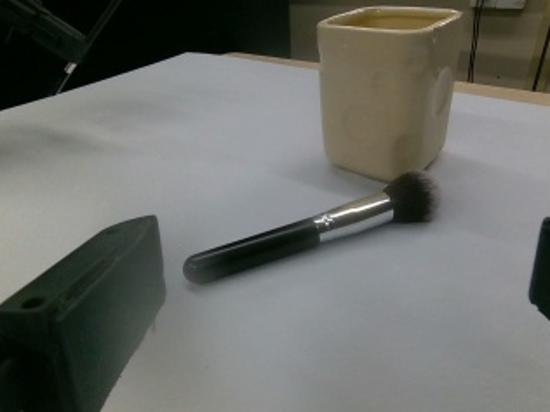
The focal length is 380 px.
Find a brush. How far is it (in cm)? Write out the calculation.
Location: (314, 230)
Opposite edges: (184, 263), (430, 193)
Apparent size = √((430 − 184)² + (263 − 193)²) = 256 px
Real size ≈ 15.2 cm
Distance from the camera = focal length × real size ÷ apparent size = 380 × 15.2 ÷ 256 = 22.6 cm
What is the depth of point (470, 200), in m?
0.261
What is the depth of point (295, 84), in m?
0.491
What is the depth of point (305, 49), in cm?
173.7
